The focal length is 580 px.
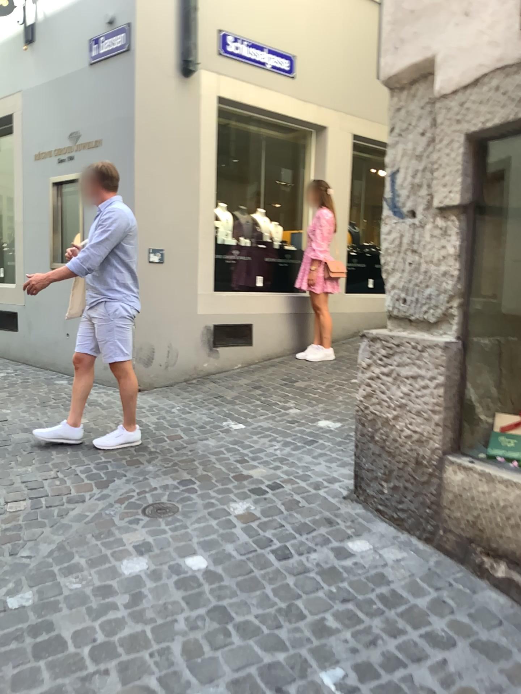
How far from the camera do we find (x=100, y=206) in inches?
131

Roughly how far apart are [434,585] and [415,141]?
1795mm

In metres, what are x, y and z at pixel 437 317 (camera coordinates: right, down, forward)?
(0.73, -0.12, 2.41)

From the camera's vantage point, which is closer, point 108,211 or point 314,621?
point 314,621

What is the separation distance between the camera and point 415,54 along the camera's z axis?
7.95 feet

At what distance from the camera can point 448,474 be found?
231 cm

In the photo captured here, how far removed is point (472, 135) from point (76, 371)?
2576 mm

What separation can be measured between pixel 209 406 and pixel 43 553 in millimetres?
2183

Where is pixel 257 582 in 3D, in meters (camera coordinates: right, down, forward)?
(-0.01, 0.89, 2.16)

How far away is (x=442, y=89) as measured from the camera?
230 centimetres

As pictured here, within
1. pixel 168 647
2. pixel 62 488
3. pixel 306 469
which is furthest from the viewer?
pixel 306 469

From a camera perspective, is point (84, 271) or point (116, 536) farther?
point (84, 271)

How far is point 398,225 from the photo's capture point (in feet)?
8.40

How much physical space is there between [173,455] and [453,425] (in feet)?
5.73

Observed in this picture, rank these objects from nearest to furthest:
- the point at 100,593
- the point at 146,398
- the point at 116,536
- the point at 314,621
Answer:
the point at 314,621 → the point at 100,593 → the point at 116,536 → the point at 146,398

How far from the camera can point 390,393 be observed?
2564 millimetres

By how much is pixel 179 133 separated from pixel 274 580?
3.98 meters

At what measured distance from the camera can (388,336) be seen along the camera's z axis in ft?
8.61

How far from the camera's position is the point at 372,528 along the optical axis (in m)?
2.54

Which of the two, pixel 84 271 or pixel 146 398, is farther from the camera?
pixel 146 398

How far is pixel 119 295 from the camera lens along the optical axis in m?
3.39

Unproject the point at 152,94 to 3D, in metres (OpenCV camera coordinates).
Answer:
(-0.90, -2.05, 4.72)

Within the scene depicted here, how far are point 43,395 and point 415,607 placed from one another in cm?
358
